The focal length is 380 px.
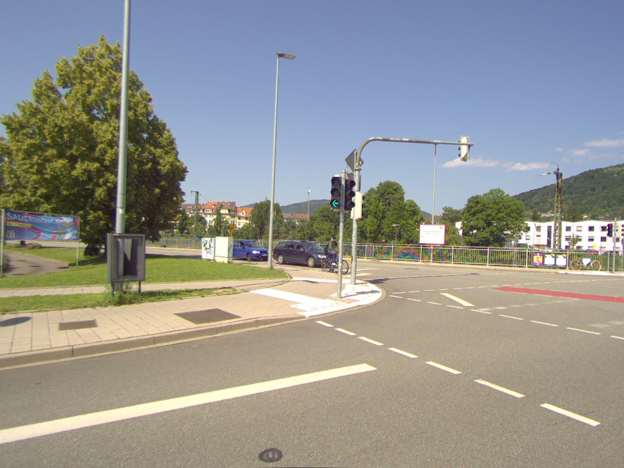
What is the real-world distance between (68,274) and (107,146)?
994 cm

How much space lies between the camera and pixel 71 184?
19.3m

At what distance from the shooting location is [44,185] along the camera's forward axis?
2008 centimetres

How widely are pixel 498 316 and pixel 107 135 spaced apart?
1880 cm

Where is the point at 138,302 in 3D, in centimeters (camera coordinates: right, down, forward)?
(-336, 128, 738)

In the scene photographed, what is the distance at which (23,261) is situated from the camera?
24051 mm

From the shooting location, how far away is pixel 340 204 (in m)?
10.0

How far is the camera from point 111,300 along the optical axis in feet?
23.9

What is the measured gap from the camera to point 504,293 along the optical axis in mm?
11658

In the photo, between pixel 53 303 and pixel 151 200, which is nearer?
pixel 53 303

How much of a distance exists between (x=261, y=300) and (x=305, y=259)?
13.8 meters

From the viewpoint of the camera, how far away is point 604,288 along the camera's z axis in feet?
44.3

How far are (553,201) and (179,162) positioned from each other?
3195 cm

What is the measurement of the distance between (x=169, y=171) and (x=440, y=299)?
17885 millimetres

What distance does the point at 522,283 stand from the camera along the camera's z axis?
14.2 metres

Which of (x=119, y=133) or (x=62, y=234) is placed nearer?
(x=119, y=133)

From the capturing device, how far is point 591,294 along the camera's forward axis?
1165cm

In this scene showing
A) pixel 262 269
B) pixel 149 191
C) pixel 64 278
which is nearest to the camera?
pixel 64 278

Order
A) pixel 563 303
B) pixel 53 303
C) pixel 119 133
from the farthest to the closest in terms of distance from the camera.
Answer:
pixel 563 303, pixel 119 133, pixel 53 303

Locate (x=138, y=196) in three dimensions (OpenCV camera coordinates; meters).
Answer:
(-9.50, -1.95, 20.84)

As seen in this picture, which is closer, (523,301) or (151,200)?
(523,301)

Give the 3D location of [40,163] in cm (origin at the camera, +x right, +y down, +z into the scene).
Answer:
(-1365, -338, 1916)

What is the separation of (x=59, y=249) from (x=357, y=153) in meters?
26.8
